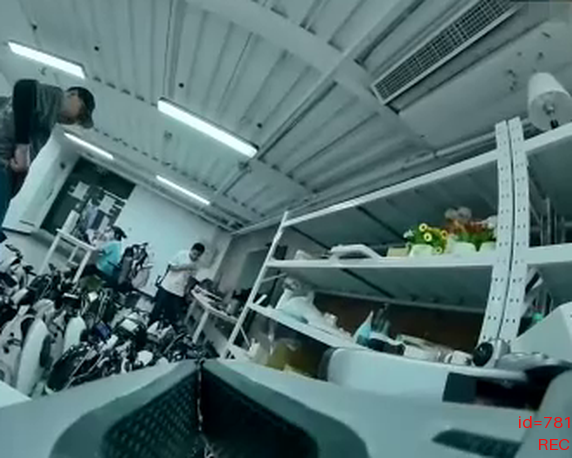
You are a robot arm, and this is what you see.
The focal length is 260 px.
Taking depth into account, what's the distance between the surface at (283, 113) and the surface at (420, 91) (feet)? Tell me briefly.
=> approx 4.6 ft
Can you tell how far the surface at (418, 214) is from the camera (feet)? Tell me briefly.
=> Roughly 5.3 ft from the viewpoint.
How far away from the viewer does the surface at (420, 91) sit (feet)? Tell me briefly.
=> Close to 5.5 ft.
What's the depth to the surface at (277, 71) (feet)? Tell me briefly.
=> It's roughly 7.2 ft from the lens.
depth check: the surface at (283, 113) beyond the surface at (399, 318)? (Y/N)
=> Y
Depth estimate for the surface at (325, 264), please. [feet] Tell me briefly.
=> It's about 5.6 ft away.
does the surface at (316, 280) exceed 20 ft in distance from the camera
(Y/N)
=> N
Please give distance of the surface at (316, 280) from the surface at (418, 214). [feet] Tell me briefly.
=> That's roughly 3.1 ft.
